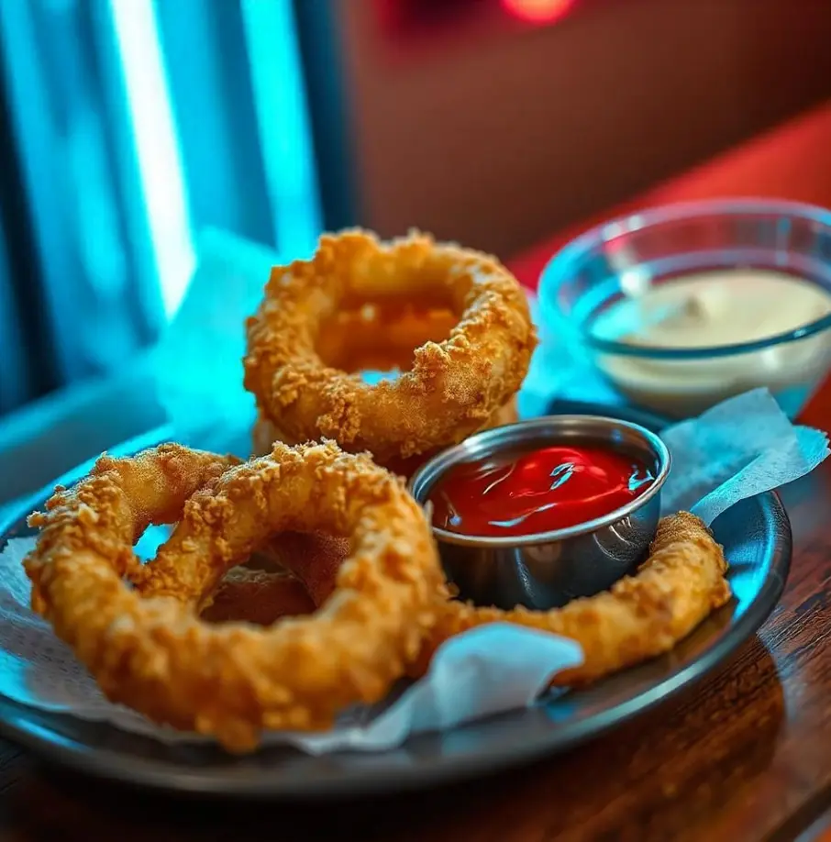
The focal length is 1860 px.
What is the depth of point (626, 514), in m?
0.442
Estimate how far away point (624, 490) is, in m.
0.460
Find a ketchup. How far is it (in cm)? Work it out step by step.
Location: (536, 490)
Endpoints: (433, 504), (651, 473)
Size in the image = sqrt((651 - 433)^2 + (504 - 473)^2) = 220 px
True size: about 5.5 cm
Distance = focal length * true size / size in the image = 1860 * 5.5 / 220 = 46.5 cm
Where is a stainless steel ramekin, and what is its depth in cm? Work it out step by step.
Location: (556, 549)
Endpoints: (446, 568), (668, 465)
Size in the image = sqrt((668 - 446)^2 + (568 - 465)^2) = 245 px
True size: about 5.9 cm
Distance = focal length * true size / size in the image = 1860 * 5.9 / 245 = 44.8 cm
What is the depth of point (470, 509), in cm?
46.3
